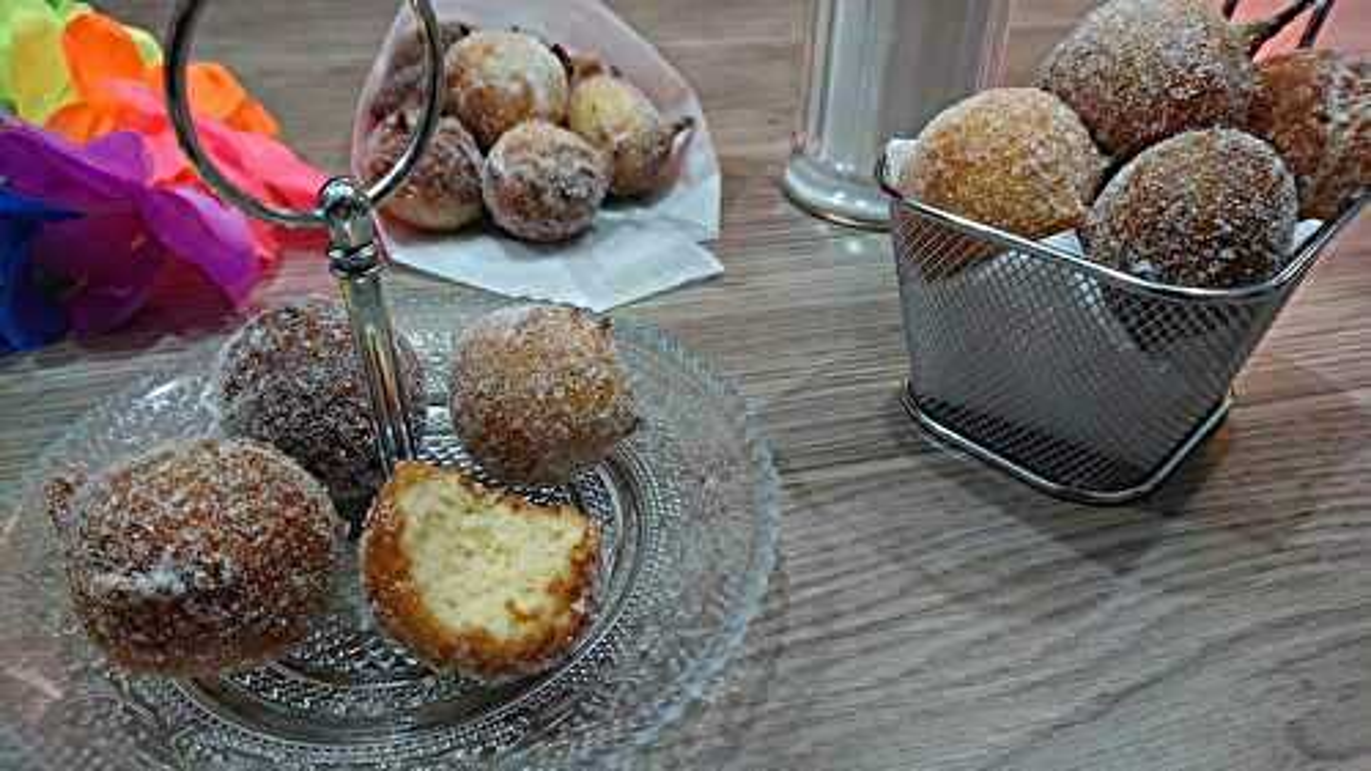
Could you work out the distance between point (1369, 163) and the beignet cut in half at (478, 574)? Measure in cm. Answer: About 22.3 cm
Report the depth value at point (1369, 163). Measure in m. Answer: About 0.399 m
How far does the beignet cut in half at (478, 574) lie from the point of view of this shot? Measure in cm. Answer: About 35.1 cm
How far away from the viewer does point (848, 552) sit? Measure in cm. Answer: About 39.6 cm
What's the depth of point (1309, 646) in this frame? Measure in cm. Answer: About 37.2 cm
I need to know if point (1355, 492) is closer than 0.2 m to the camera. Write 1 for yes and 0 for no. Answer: 0
